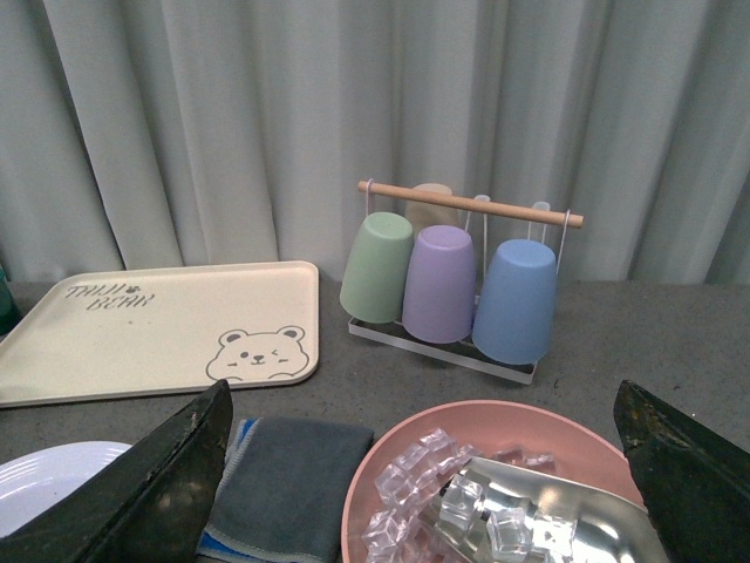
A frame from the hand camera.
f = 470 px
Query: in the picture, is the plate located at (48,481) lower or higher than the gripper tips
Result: lower
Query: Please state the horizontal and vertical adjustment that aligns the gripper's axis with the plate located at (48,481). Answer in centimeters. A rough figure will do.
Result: left by 29 cm / down by 27 cm
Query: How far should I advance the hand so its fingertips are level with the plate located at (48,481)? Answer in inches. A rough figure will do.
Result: roughly 7 in
